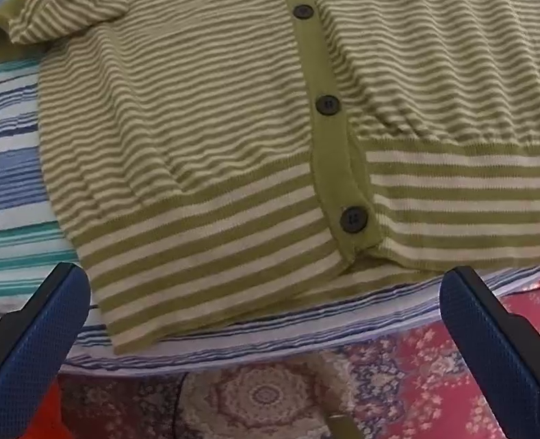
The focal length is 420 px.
Q: In the actual world, the spot at pixel [269, 161] is how far from the spot at pixel [335, 124] (centimeters)?
A: about 4.7 cm
Q: How far is the spot at pixel [92, 268] from where the picture was taken (centimeters)?
A: about 24.7 cm
Q: Distance from camera to the spot at pixel [173, 319]: does it exceed 50 cm?
A: no
Q: Assess if the spot at pixel [9, 362] is at a larger distance from the camera than the spot at pixel [98, 140].
A: no
Q: Straight-line distance, the spot at pixel [98, 140] to the spot at pixel [92, 268] (centimeters)?
A: about 8.7 cm
Q: From this vantage point, how far off is the spot at pixel [335, 124] (centimeters)?
A: about 25.4 cm
